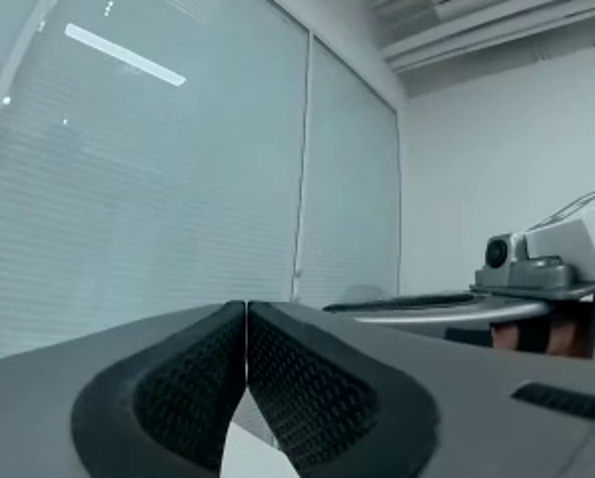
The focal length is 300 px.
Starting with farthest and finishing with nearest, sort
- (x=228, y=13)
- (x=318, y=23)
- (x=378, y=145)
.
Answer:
1. (x=378, y=145)
2. (x=318, y=23)
3. (x=228, y=13)

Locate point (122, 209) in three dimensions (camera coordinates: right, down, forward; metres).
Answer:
(-0.463, -0.062, 0.720)

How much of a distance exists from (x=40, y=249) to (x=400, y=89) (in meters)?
2.464

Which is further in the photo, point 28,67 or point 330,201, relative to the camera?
point 330,201

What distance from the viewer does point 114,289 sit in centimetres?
72.0

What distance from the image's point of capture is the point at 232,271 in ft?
3.323

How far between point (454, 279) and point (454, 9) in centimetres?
173.3

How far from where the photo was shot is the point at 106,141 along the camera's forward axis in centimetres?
66.1

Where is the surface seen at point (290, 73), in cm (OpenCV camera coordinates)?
(-1.3, -72.7, 119.8)

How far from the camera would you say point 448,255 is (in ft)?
6.347

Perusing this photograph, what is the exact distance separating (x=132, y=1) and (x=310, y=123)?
2.942ft

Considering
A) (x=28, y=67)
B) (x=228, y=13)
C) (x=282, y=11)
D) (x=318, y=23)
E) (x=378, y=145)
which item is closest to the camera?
(x=28, y=67)

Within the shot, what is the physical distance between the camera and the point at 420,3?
1.883 metres

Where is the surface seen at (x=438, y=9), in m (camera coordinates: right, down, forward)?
(1.016, -1.438, 1.571)

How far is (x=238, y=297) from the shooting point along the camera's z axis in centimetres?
103.3

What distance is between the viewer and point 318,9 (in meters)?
1.355

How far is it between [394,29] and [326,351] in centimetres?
275.1

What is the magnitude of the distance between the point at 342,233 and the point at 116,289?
105.8 cm

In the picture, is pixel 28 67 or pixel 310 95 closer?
pixel 28 67

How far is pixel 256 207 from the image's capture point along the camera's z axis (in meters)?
1.080

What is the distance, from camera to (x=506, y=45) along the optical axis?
5.947ft

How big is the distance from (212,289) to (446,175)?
5.796 feet

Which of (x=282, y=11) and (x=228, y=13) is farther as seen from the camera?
(x=282, y=11)
